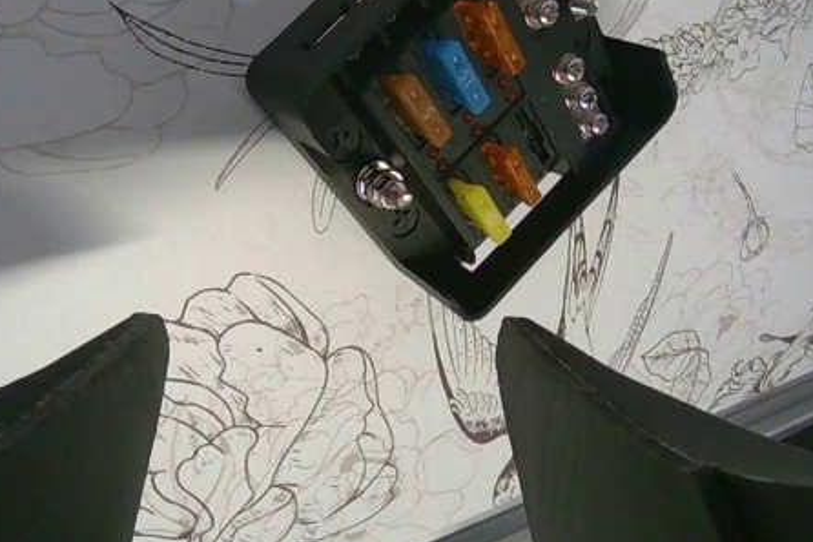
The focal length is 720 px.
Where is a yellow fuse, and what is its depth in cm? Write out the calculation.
Location: (473, 199)
Endpoints: (461, 181), (502, 242)
Apparent size = √((502 - 461)² + (242 - 181)²) = 73 px
Actual size ≈ 1.9 cm
Depth = focal length × actual size / apparent size = 720 × 1.9 / 73 = 18.7 cm
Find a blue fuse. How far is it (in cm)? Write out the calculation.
Location: (456, 77)
Endpoints: (436, 40), (476, 114)
Apparent size = √((476 - 436)² + (114 - 40)²) = 84 px
Actual size ≈ 2.0 cm
Depth = focal length × actual size / apparent size = 720 × 2.0 / 84 = 17.1 cm
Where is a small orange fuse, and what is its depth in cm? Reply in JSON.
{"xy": [505, 159], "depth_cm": 17.7}
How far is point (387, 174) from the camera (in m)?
0.176
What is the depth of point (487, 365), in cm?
25.4
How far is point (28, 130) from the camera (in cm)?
15.1
